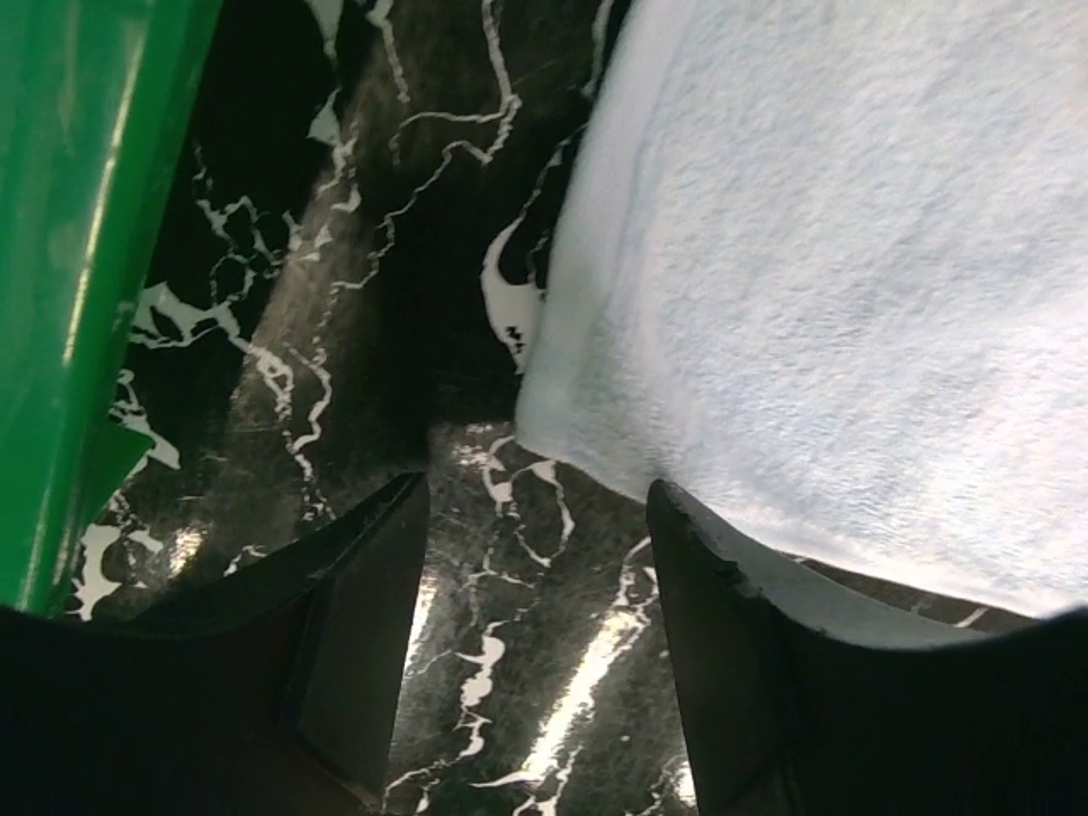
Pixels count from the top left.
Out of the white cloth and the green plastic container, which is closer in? The green plastic container
